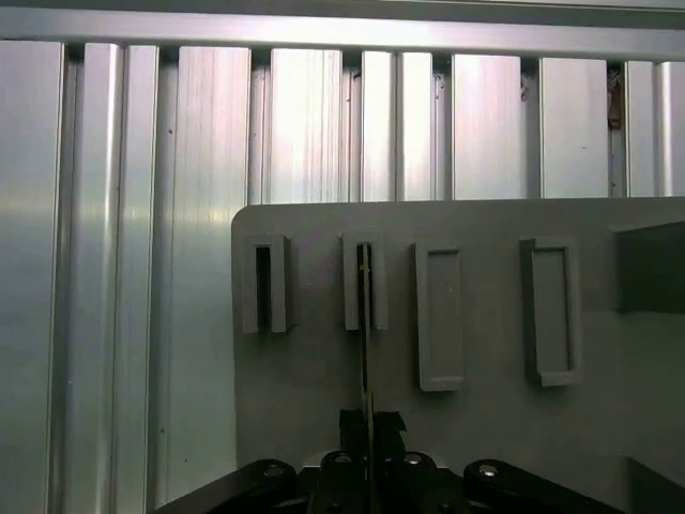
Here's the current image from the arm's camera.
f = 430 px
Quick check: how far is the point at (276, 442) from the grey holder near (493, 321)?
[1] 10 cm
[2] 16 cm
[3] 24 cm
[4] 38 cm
1
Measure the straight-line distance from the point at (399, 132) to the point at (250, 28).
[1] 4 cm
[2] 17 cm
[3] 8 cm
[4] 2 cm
3
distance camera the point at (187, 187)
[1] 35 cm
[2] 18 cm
2
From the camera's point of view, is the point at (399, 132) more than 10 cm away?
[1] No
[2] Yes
2
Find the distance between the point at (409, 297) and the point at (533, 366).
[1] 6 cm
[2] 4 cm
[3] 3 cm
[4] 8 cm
1
